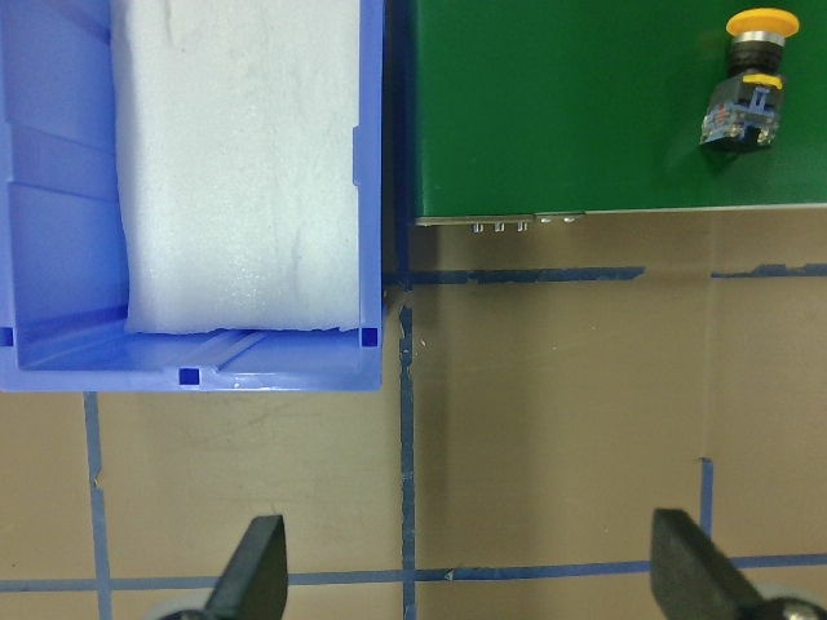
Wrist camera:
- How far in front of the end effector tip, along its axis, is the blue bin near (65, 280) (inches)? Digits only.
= 7.9
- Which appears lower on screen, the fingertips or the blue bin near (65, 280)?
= the fingertips
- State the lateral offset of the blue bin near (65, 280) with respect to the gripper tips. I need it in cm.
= left by 22.2
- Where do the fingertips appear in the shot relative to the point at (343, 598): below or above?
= above
